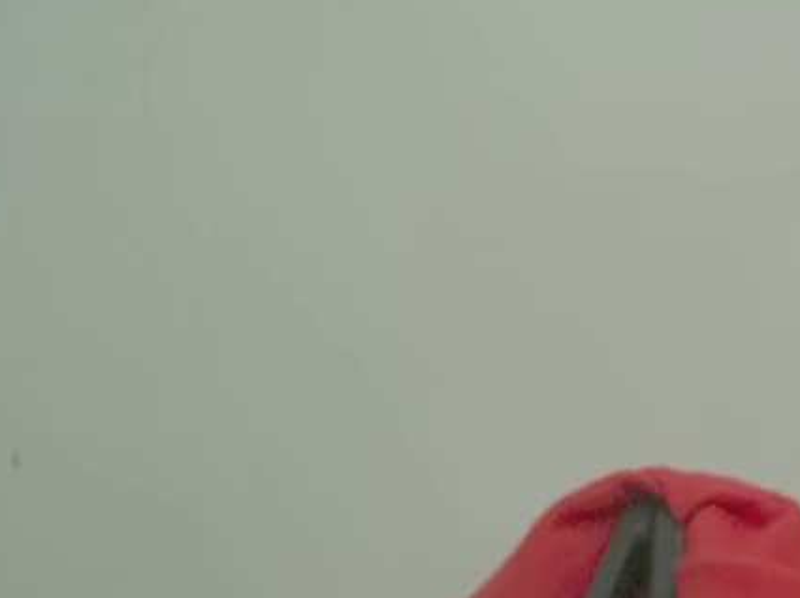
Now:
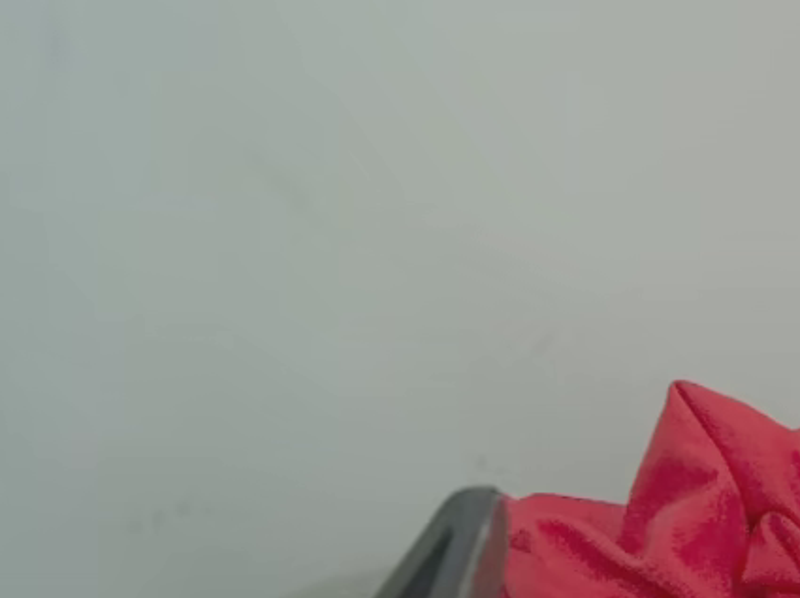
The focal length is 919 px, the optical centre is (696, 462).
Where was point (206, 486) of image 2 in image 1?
out of view
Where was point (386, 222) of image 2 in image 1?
out of view
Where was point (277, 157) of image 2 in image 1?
out of view
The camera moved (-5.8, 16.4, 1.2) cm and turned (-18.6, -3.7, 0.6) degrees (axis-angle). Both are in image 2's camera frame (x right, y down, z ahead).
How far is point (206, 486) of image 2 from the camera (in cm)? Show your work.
In image 1: out of view, so can't triangulate
Estimated depth ≈ 58.0 cm
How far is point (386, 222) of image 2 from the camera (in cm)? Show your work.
In image 1: out of view, so can't triangulate
Estimated depth ≈ 52.8 cm
